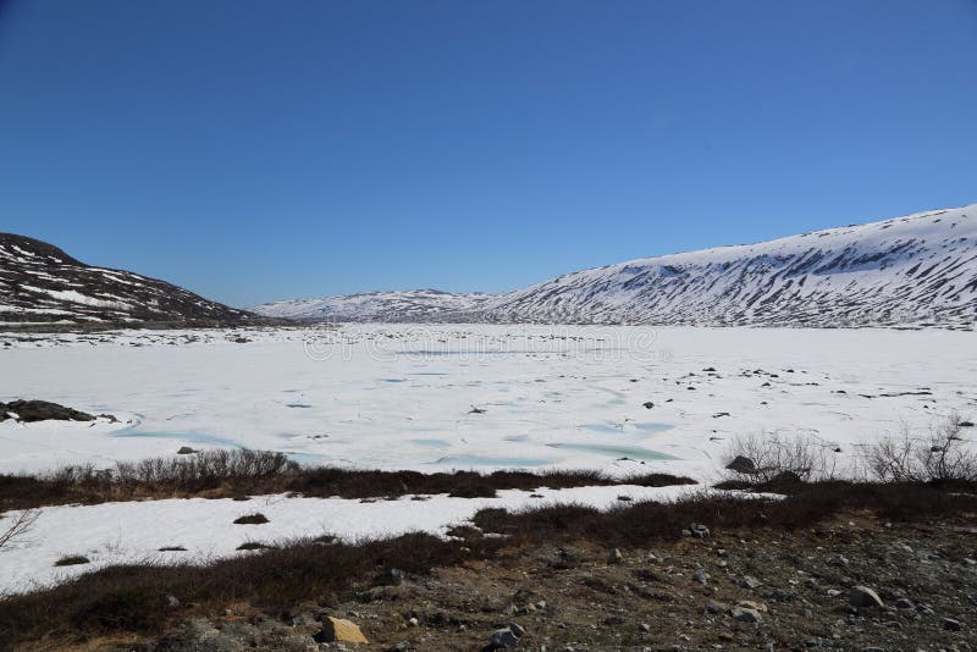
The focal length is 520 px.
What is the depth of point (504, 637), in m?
5.59
